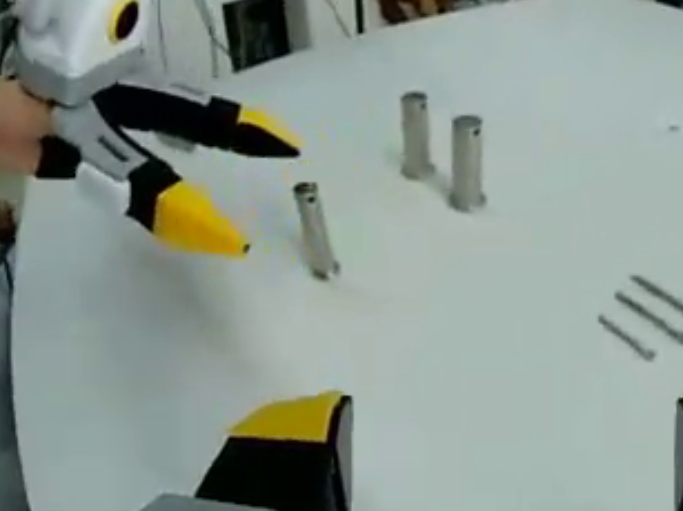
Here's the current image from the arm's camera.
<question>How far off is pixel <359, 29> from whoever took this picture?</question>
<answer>187.1cm</answer>
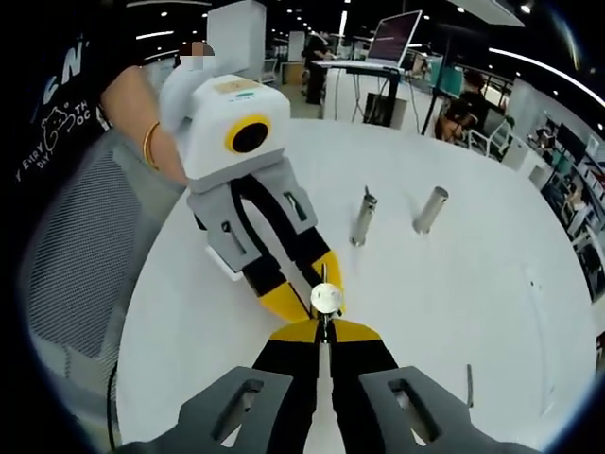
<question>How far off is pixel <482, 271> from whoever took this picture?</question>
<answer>19.8cm</answer>
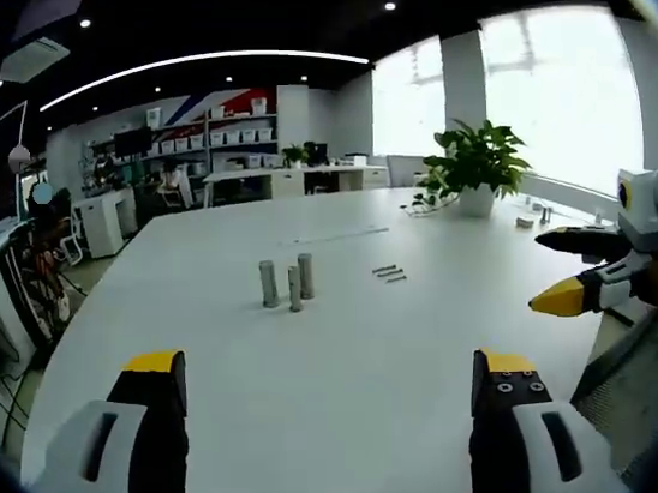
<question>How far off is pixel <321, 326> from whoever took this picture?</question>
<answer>30.8cm</answer>
